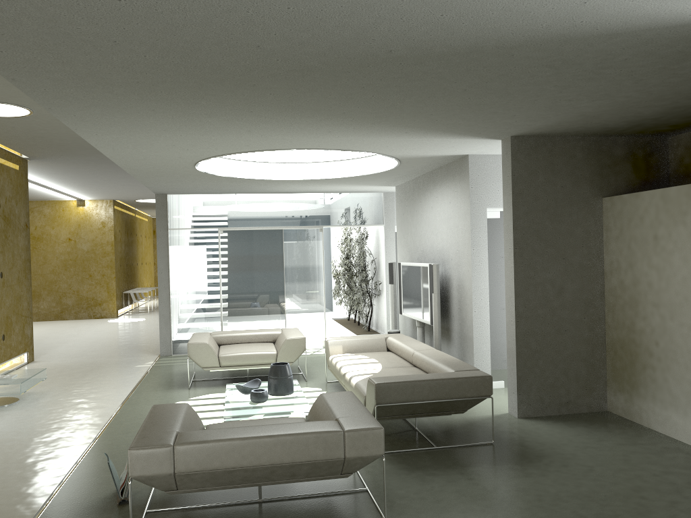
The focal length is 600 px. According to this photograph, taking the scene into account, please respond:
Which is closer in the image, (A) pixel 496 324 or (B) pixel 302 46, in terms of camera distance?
(B) pixel 302 46

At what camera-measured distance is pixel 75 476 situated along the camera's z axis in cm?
451

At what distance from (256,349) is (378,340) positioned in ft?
5.19

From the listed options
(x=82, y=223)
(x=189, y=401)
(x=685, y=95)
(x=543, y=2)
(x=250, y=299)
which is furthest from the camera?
(x=82, y=223)

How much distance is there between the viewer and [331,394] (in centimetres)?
447

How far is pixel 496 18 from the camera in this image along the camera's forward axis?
279 cm

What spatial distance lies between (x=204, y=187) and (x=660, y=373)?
6655 millimetres

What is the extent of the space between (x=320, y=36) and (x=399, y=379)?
2.92 meters

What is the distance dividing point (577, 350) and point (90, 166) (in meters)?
8.71

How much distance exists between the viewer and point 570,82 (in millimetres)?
3909

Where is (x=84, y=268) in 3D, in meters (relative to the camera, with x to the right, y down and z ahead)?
(-7.18, 0.25, 16.48)

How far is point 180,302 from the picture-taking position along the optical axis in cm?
1003

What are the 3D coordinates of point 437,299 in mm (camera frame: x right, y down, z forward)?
(1080, 471, 7015)

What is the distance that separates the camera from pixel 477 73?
12.0 ft

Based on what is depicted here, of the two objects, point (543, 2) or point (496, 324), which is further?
point (496, 324)

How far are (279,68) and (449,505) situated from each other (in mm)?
2890

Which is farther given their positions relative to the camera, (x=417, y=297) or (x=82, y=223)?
(x=82, y=223)

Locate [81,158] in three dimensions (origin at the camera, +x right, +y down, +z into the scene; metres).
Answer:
(-4.34, -1.65, 9.84)

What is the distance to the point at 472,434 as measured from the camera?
5260mm

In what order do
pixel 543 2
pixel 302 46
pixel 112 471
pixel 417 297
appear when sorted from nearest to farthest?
pixel 543 2
pixel 302 46
pixel 112 471
pixel 417 297

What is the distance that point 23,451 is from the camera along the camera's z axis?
514 centimetres

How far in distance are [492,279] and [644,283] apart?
6.27ft

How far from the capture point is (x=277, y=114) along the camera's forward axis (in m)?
4.59
